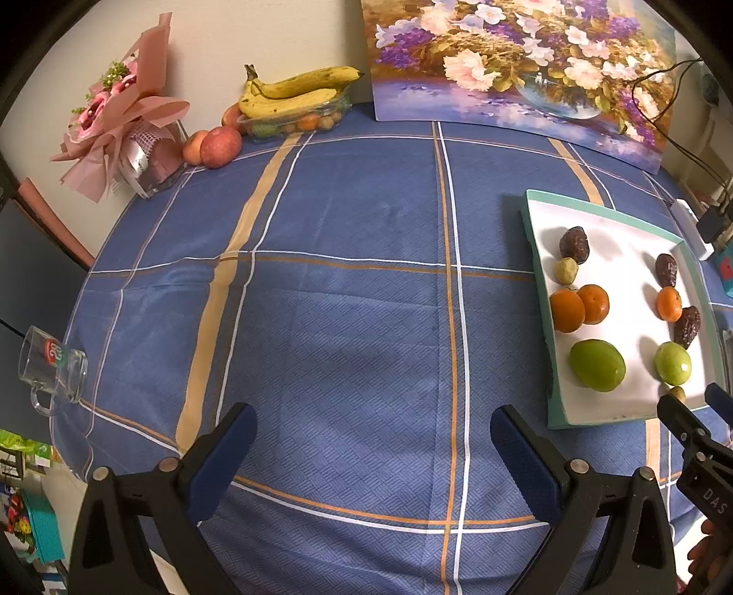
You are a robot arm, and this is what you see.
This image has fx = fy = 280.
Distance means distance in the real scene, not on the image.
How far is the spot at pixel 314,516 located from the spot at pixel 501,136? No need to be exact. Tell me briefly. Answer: It comes to 52 centimetres.
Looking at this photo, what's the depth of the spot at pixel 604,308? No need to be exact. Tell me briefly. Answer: The camera is 18 centimetres from the spot at pixel 604,308.
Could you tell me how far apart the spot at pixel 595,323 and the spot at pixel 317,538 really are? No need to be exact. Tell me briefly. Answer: approx 28 centimetres
